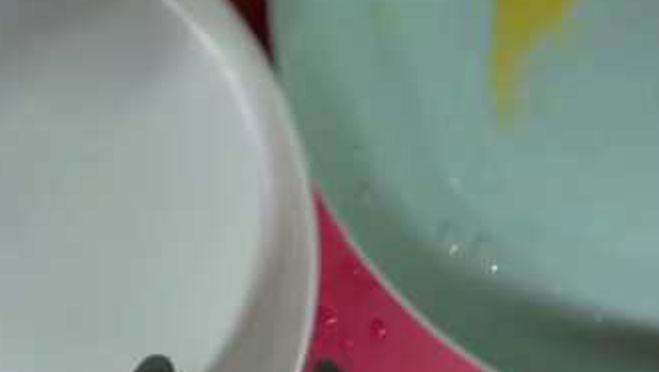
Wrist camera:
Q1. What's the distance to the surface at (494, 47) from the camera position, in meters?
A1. 0.151 m

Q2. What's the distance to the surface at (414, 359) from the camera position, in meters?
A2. 0.181 m

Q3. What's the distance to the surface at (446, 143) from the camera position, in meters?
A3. 0.158 m

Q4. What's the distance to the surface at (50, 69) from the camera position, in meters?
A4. 0.168 m

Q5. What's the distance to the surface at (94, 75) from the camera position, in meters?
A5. 0.167 m

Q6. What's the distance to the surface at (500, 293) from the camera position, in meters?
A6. 0.163 m

